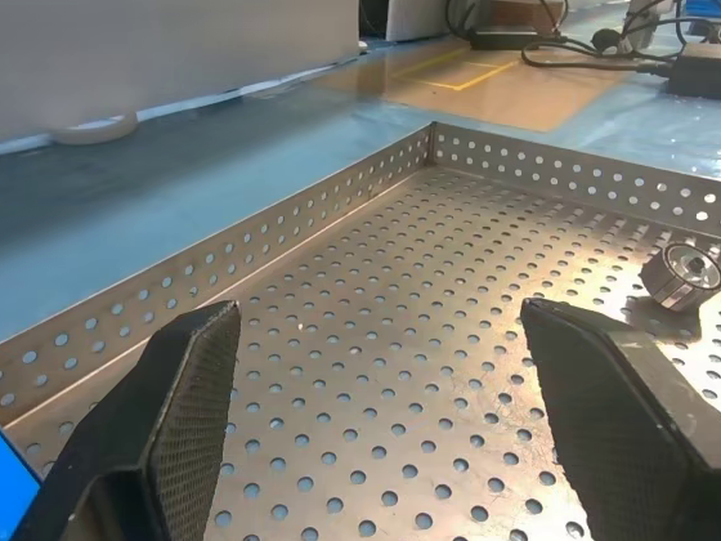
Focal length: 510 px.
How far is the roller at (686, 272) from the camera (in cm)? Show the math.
Physical size: about 3.9 cm
Opposite edges: (653, 298), (710, 255)
Size in pixels = sqrt((710 - 653)^2 + (298 - 255)^2) = 71 px
Depth = focal length * physical size / size in pixels = 510 * 3.9 / 71 = 28.0 cm
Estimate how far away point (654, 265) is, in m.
0.290
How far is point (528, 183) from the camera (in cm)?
42.0
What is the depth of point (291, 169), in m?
0.463
